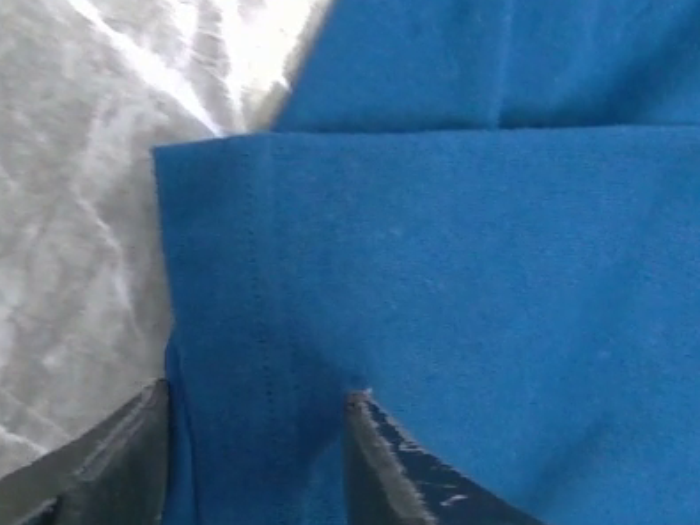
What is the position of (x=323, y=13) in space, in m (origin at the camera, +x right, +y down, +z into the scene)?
(-0.007, -0.057, 0.166)

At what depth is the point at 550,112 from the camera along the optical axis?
0.183m

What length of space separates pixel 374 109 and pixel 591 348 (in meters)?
0.085

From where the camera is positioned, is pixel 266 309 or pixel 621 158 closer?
pixel 266 309

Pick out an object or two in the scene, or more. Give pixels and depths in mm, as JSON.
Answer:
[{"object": "t-shirt", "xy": [513, 300], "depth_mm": 174}]

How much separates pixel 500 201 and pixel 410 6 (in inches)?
1.96

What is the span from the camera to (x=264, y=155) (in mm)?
147

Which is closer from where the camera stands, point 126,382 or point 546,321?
point 126,382

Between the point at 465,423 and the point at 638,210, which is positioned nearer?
the point at 465,423

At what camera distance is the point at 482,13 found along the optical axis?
17.1cm

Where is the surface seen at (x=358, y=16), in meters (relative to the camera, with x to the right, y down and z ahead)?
(0.002, -0.056, 0.164)

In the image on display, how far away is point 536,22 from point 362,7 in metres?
0.045

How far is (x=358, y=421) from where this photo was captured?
122 millimetres

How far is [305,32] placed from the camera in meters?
0.164

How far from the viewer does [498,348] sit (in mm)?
173

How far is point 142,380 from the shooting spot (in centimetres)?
14.6

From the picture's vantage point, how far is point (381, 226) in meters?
0.159

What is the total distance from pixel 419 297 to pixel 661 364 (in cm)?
8.1
